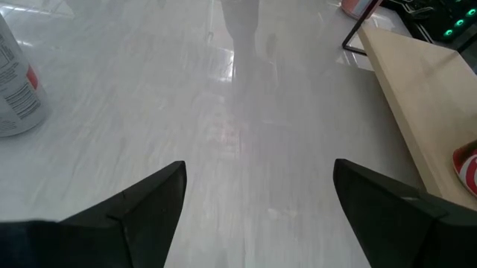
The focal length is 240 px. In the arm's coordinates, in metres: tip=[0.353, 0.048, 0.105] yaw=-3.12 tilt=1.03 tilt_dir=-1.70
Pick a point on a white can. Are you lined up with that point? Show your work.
White can: at (22, 93)
Going straight down, the gripper lands at: (218, 237)
Gap right in the image ≈ -0.155 m
Gap up in the image ≈ 0.075 m
Image right, in the arm's axes = (cos(yaw), sin(yaw)) = (cos(-3.12), sin(-3.12)) = (-1.000, -0.022)
Image up, in the arm's axes = (-sin(yaw), cos(yaw)) = (0.022, -1.000)
Move = gap right * image right + gap up * image up = -0.155 * (-1.000, -0.022) + 0.075 * (0.022, -1.000) = (0.157, -0.072) m
Target = tip + move = (0.353, 0.048) + (0.157, -0.072) = (0.510, -0.024) m
Length of the move = sqrt(0.157^2 + (-0.072)^2) = 0.173 m
Lined up (within 0.02 m)? 0.173 >= 0.02, so no
